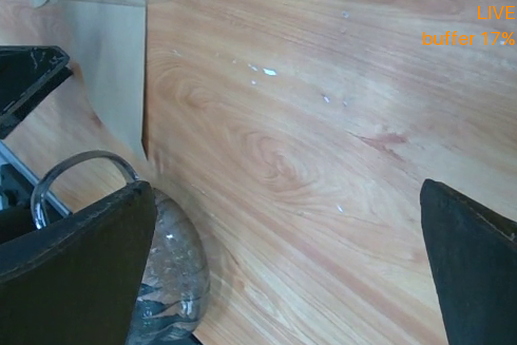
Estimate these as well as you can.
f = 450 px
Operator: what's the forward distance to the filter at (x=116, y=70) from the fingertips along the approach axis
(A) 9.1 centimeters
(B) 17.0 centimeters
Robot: (B) 17.0 centimeters
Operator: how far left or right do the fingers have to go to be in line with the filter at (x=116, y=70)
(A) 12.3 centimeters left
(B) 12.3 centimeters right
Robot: (A) 12.3 centimeters left
